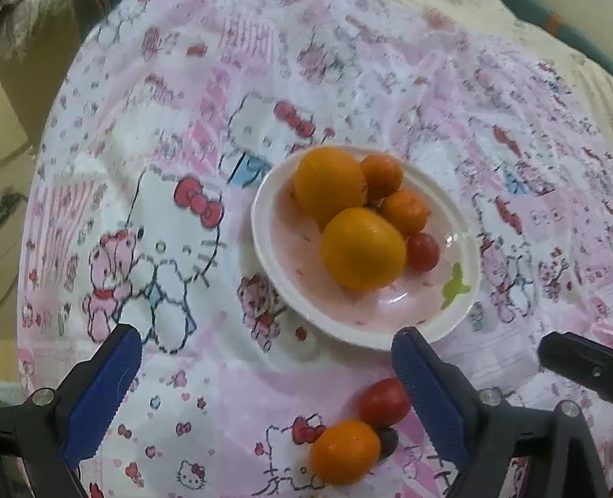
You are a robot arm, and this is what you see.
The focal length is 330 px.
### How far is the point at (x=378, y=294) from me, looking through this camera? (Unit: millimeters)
Its depth is about 249 millimeters.

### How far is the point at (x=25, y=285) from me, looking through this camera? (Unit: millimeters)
Its depth is about 207 millimeters.

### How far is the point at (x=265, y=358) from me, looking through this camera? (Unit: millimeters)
Its depth is about 204 millimeters.

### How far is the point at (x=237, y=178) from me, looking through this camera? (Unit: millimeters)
Its depth is about 272 millimeters.

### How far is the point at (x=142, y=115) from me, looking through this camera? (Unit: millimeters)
Its depth is about 256 millimeters.

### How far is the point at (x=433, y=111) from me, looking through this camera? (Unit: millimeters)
Its depth is about 389 millimeters.

